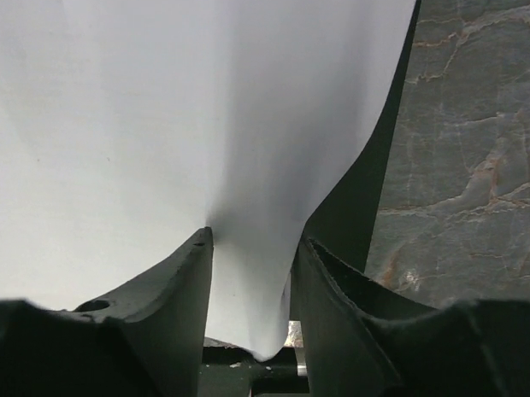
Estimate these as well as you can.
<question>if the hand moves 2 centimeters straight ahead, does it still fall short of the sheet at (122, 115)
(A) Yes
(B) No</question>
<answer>(A) Yes</answer>
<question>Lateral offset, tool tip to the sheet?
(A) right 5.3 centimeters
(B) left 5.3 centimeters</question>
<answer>(B) left 5.3 centimeters</answer>
